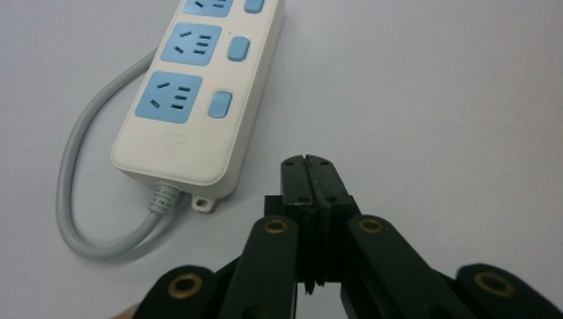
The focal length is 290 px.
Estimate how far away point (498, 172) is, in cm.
17.6
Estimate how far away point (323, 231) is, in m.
0.081
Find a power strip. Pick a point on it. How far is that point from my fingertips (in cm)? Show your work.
Where the fingertips would meet: at (306, 178), depth ≈ 11.4 cm
Power strip: at (181, 144), depth ≈ 16.3 cm
Ahead = object depth - fingertip depth = 16.3 - 11.4 = 4.9 cm
Right of the fingertips ≈ -6.6 cm
Down from the fingertips ≈ -1.6 cm
Distance = √(ahead² + right² + down²) = √(4.9² + (-6.6)² + (-1.6)²) = 8.4 cm
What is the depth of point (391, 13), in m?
0.231
